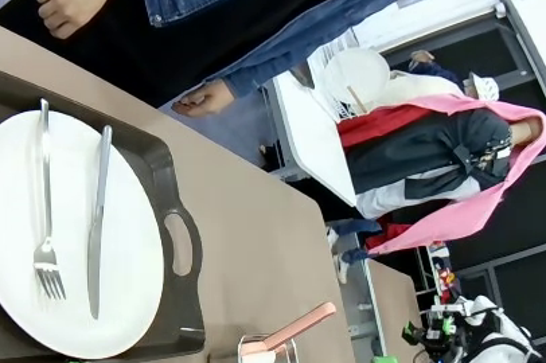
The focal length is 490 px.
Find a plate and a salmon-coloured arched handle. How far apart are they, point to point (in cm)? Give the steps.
Plate: pixel (6, 190), depth ~ 41.4 cm
Salmon-coloured arched handle: pixel (323, 311), depth ~ 61.8 cm
Difference across the image ~ 35.5 cm
Depth difference = 61.8 - 41.4 = 20.4 cm
Straight-line distance = sqrt(difference across the image**2 + depth difference**2) = sqrt(35.5**2 + 20.4**2) = 40.9 cm
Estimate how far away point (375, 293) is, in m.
2.04
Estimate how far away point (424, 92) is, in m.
2.00
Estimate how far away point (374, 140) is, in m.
1.96
